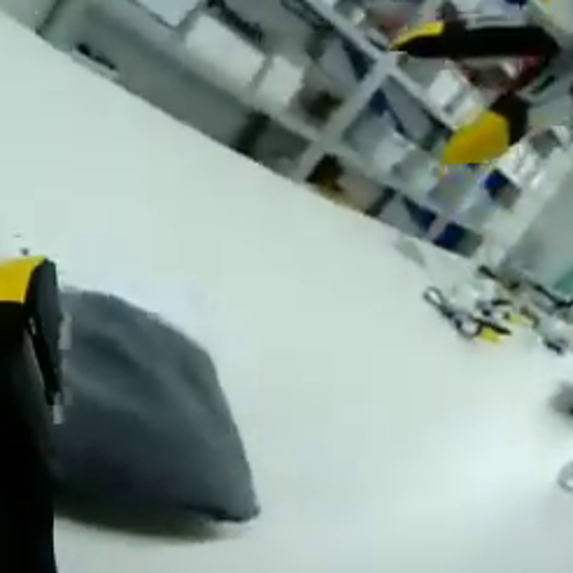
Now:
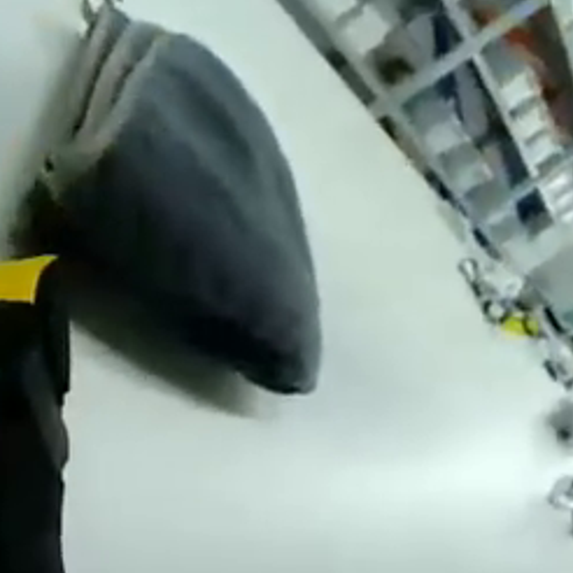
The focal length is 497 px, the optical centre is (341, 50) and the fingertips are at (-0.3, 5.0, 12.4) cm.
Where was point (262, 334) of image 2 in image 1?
[197, 503]
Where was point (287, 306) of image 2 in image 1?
[213, 479]
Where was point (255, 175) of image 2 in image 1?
[160, 391]
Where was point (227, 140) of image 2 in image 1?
[131, 374]
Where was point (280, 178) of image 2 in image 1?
[190, 369]
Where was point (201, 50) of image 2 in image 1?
[102, 300]
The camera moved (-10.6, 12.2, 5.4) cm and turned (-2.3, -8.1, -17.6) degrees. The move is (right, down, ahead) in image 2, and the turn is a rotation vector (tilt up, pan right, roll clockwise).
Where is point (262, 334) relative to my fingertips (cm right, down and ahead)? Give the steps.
Match in image 1: (197, 503)
Lens distortion: too large to triangulate
Depth by eye ≈ 17.6 cm
Right of the camera ≈ -3.2 cm
Down from the camera ≈ 11.5 cm
From the fingertips = (right, down, depth) - fingertips = (-3.2, 11.5, 17.6) - (-0.3, 5.0, 12.4) = (-2.9, 6.5, 5.2) cm
Between the fingers? no
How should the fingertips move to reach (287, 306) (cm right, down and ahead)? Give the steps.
Match in image 1: (213, 479)
Lens distortion: too large to triangulate
Depth by eye ≈ 19.3 cm
Right of the camera ≈ -2.3 cm
Down from the camera ≈ 11.0 cm
From the fingertips = (right, down, depth) - fingertips = (-2.3, 11.0, 19.3) - (-0.3, 5.0, 12.4) = (-2.0, 6.0, 6.9) cm
Between the fingers? no
